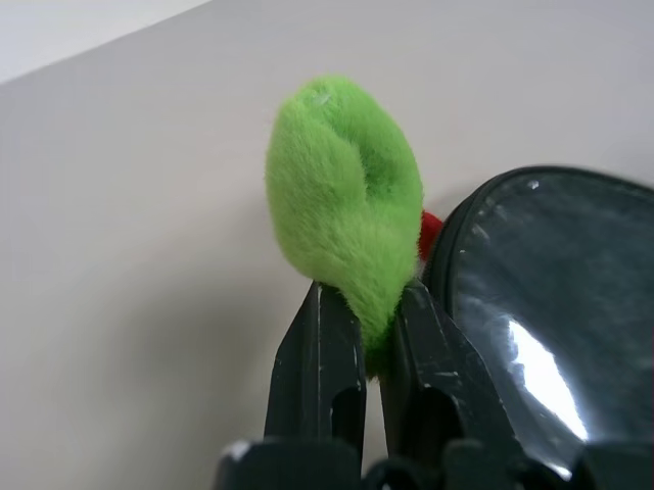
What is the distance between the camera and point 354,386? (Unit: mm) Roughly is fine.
approx. 61 mm
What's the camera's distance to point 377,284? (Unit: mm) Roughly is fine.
approx. 73 mm
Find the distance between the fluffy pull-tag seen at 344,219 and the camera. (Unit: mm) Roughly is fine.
approx. 77 mm
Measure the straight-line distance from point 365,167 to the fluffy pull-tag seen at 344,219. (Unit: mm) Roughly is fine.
approx. 15 mm
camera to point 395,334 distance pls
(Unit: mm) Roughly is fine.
approx. 70 mm
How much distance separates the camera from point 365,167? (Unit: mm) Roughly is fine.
approx. 86 mm
